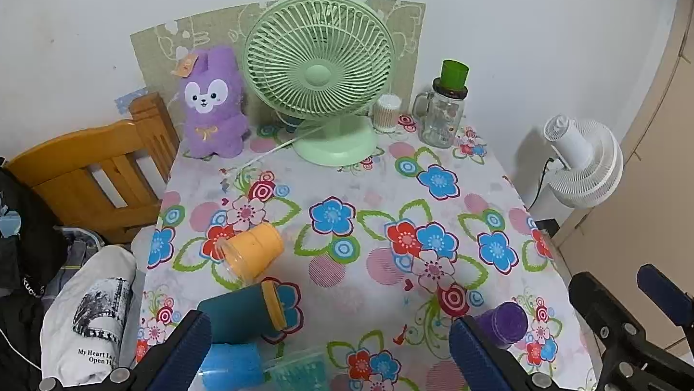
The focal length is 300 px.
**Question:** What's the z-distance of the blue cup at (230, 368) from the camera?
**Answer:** 29.3cm

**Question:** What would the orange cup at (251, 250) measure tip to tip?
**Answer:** 8.9cm

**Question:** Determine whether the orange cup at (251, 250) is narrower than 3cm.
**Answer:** nope

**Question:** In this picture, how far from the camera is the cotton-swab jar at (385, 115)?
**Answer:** 59.5cm

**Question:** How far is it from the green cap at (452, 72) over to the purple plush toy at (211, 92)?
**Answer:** 45.5cm

